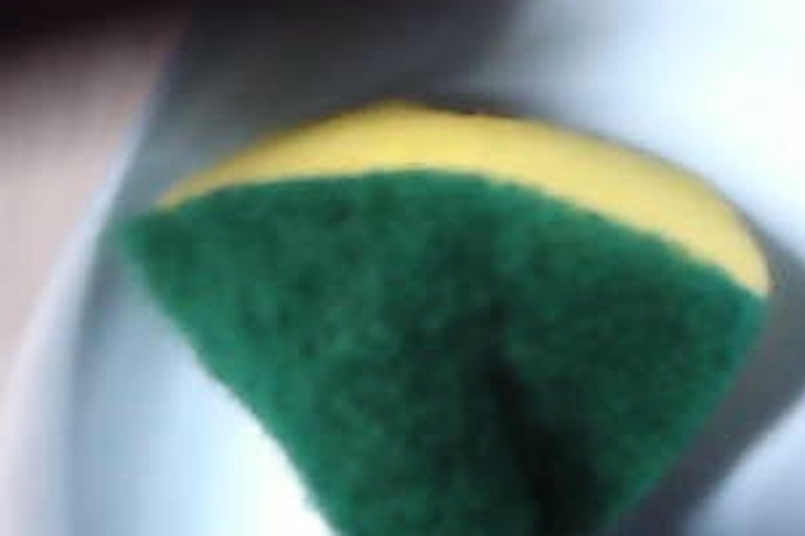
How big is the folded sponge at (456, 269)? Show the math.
Real span: about 5.3 cm
Edge pixels: (344, 114), (629, 507)
Span in pixels = sqrt((629 - 344)^2 + (507 - 114)^2) = 485 px
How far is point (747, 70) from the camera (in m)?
0.151
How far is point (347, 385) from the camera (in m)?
0.106
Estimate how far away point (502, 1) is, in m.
0.163
